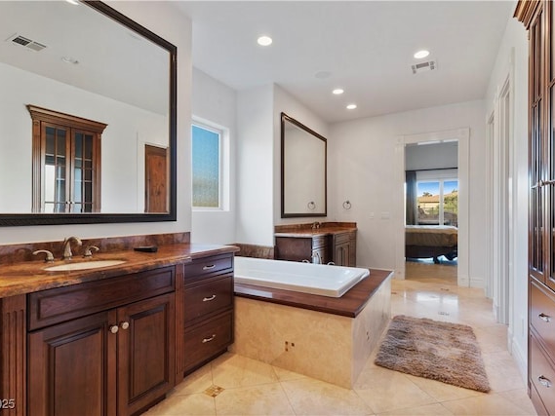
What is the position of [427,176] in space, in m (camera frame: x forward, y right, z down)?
(8.55, 4.21, -0.88)

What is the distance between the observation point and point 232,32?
2756 mm

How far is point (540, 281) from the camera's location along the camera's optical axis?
1.59 metres

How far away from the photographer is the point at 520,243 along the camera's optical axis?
2185 mm

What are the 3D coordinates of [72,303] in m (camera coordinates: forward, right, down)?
(1.28, -0.88, 0.41)

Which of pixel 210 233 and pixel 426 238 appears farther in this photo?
pixel 426 238

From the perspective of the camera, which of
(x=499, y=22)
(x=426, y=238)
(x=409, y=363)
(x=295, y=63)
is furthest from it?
(x=426, y=238)

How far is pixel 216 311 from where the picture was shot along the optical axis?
2157 mm

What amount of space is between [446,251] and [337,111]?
12.4ft

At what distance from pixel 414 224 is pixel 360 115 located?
4.86 metres

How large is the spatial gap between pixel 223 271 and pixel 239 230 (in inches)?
71.7

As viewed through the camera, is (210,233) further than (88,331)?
Yes

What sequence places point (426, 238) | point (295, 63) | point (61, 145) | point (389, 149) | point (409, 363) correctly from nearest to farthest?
1. point (61, 145)
2. point (409, 363)
3. point (295, 63)
4. point (389, 149)
5. point (426, 238)

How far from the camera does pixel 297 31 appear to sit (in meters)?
2.76

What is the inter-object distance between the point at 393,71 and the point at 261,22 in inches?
69.7

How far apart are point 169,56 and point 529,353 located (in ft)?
10.5

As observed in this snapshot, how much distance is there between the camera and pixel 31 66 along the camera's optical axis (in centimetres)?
165

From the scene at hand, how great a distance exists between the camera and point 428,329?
9.28ft

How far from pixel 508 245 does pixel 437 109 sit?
106 inches

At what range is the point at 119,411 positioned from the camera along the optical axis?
1461mm

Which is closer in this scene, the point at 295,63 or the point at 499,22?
the point at 499,22

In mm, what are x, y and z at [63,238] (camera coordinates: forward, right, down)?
(1733, -1245, 175)

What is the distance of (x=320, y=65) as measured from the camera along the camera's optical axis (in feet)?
11.2
